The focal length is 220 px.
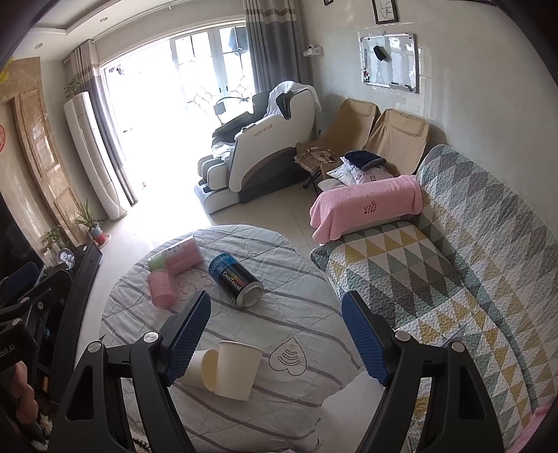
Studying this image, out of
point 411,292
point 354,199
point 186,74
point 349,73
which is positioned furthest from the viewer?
point 186,74

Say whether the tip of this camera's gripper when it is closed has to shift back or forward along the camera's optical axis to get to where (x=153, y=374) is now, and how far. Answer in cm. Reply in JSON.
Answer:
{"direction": "back", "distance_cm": 7.6}

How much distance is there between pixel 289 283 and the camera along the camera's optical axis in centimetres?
44.3

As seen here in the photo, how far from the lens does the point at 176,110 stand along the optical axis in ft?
7.765

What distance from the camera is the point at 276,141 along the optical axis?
1.771m

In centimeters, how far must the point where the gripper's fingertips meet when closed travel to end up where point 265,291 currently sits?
31.4

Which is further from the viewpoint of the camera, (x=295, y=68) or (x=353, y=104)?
(x=295, y=68)

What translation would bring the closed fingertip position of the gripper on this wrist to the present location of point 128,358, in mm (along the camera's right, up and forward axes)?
(-59, -11, -69)

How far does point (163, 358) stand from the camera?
0.214 ft

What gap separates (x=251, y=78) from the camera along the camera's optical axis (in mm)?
2063

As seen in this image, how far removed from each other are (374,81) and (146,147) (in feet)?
9.826

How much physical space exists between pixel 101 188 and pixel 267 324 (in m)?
2.702

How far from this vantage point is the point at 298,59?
1.926m

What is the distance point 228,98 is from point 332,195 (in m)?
1.799

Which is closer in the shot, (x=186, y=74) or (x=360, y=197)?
(x=360, y=197)

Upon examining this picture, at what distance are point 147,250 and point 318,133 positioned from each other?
2333 millimetres

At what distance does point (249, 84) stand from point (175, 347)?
118.62 inches

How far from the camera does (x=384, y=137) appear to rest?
1.293m

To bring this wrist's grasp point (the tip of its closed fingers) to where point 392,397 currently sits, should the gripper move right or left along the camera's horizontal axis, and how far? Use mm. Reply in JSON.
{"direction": "right", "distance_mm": 35}

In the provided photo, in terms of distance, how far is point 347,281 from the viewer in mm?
857

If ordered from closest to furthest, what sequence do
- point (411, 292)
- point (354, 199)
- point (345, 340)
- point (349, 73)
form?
point (345, 340)
point (411, 292)
point (354, 199)
point (349, 73)

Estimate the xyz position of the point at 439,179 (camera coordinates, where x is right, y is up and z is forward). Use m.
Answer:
(0.837, 0.300, 0.829)

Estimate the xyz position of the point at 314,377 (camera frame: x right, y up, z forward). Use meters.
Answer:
(0.063, -0.225, 0.293)

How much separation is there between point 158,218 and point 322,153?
5.907ft

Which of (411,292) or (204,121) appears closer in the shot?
(411,292)

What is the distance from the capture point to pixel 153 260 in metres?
0.451

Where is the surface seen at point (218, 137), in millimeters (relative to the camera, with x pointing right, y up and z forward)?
(-605, 1077, 2050)
